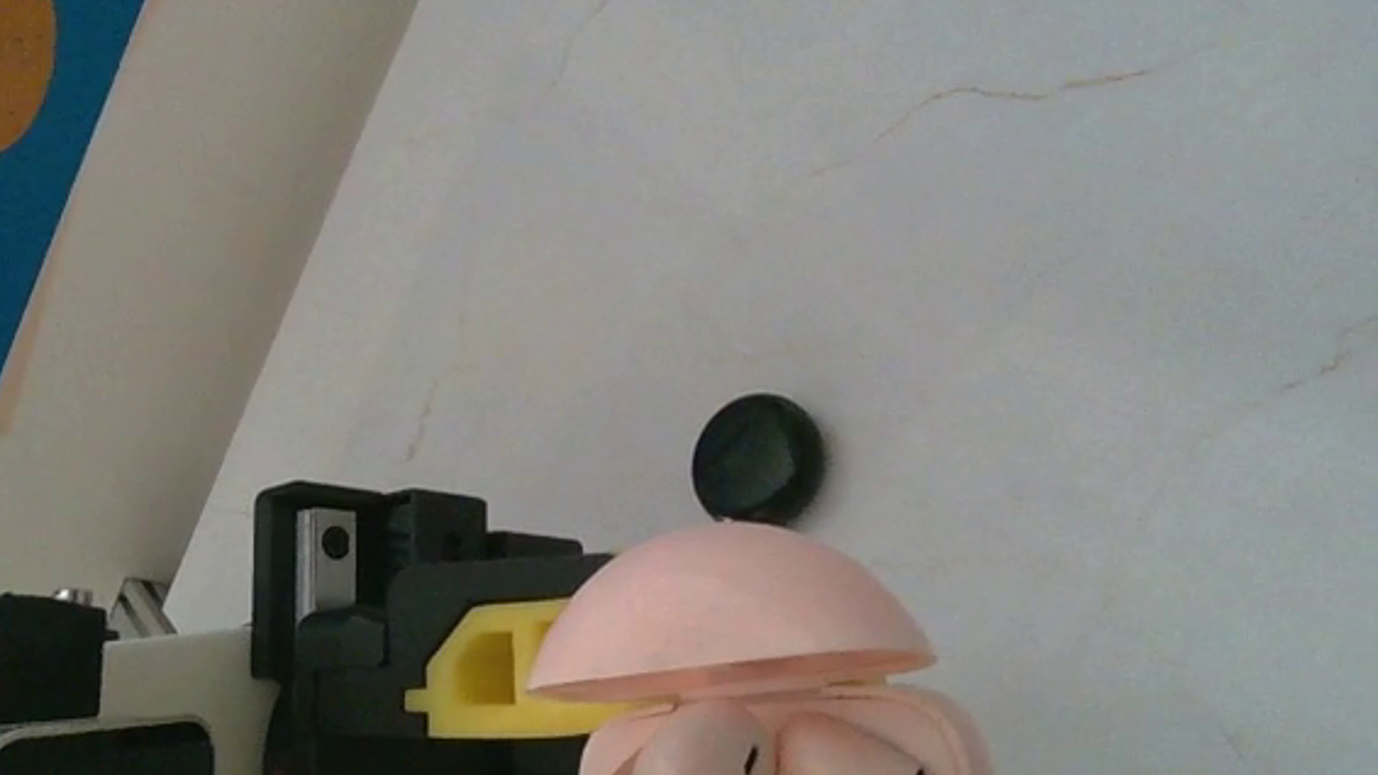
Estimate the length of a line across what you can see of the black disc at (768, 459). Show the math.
True size: about 4.5 cm
Edge pixels: (696, 451), (822, 465)
Size in pixels = sqrt((822 - 696)^2 + (465 - 451)^2) = 127 px
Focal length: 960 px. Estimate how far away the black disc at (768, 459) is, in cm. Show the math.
Depth = focal length * true size / size in pixels = 960 * 4.5 / 127 = 34.0 cm
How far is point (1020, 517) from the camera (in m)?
0.28
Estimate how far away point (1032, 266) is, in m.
0.30
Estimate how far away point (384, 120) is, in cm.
60.5
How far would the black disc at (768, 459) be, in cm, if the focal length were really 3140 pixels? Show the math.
Depth = focal length * true size / size in pixels = 3140 * 4.5 / 127 = 111.3 cm
